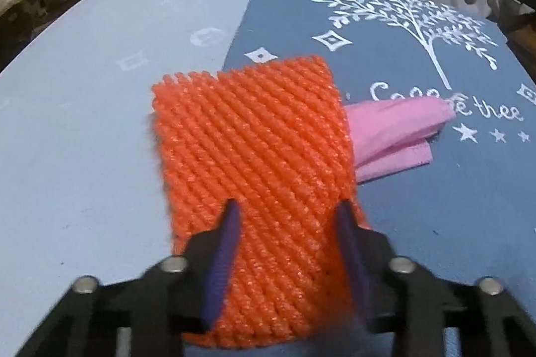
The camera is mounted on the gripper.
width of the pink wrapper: 3.9 cm
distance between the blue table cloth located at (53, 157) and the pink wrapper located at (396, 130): 20.9 cm
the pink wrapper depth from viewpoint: 15.4 cm
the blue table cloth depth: 15.5 cm
